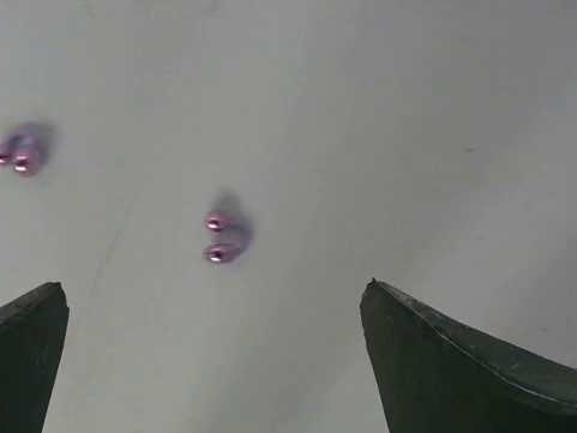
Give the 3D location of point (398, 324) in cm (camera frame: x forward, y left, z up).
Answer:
(12.4, -2.5, -2.5)

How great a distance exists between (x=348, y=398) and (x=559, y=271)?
0.134 meters

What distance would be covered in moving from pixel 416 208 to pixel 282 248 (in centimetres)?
7.5

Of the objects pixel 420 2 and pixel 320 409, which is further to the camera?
pixel 320 409

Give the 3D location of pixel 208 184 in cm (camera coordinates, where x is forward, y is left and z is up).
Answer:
(28.4, 4.5, 1.8)

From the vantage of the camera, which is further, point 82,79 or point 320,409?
point 320,409

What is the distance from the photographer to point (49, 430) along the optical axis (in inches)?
12.12

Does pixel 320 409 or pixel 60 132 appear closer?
pixel 60 132

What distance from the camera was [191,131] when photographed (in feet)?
0.917

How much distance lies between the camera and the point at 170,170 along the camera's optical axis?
28.3cm

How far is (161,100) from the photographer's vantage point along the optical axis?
276mm

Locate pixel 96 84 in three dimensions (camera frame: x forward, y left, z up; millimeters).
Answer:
(273, 106, 73)

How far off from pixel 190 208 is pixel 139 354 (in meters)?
0.096

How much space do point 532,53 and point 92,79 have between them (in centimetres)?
22.8

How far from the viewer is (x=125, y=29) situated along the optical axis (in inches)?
10.60

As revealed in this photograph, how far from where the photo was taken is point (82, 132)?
0.278 meters

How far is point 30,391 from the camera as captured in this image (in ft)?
0.363

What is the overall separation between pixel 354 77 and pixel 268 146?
0.057 metres

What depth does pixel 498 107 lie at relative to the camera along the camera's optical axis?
282 millimetres

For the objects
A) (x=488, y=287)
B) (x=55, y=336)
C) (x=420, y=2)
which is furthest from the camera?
(x=488, y=287)

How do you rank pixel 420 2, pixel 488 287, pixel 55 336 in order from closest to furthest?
pixel 55 336
pixel 420 2
pixel 488 287

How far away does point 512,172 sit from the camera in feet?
0.945

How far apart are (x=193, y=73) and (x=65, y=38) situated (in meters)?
0.073
